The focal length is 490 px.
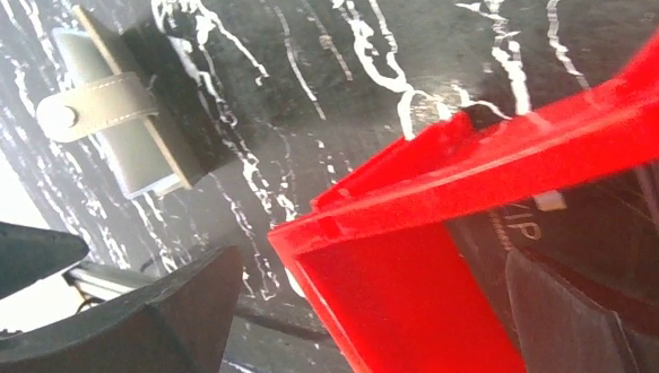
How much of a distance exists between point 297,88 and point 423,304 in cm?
12.0

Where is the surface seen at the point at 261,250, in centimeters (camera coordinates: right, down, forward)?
(-4.6, 4.4, 34.6)

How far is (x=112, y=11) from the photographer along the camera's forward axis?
12.63 inches

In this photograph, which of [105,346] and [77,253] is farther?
[77,253]

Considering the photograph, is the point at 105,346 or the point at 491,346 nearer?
the point at 105,346

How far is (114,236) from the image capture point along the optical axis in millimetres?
560

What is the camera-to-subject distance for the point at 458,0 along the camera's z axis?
0.162 m

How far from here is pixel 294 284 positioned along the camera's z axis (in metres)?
0.339

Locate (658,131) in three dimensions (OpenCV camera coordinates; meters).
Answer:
(0.049, -0.008, 0.068)

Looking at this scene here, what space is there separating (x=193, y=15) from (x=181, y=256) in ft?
0.820

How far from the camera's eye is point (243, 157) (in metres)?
0.302

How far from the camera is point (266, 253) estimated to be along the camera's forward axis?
1.127ft

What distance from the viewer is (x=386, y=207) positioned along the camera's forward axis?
115 millimetres

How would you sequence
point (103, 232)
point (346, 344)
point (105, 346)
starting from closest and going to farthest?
point (105, 346) < point (346, 344) < point (103, 232)

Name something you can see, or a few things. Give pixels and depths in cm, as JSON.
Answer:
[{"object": "credit cards", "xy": [578, 227], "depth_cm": 15.0}]

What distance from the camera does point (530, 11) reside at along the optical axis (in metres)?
0.147

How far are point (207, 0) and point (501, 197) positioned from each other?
209mm

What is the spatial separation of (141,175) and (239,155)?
2.17 inches
